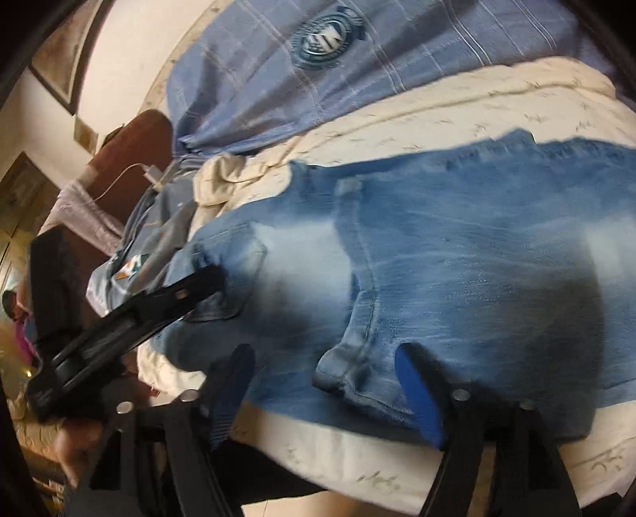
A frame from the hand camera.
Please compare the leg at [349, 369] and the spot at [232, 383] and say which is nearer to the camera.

I'd say the spot at [232, 383].

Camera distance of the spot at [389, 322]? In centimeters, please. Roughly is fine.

13 centimeters.

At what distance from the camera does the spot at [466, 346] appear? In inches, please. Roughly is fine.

Maybe 4 inches.

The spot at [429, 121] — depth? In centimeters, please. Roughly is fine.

Close to 21 centimeters.

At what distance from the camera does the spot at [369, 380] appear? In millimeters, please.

Depth: 117 millimeters.

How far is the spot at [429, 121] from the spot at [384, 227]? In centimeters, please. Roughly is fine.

Somewhere around 17 centimeters.

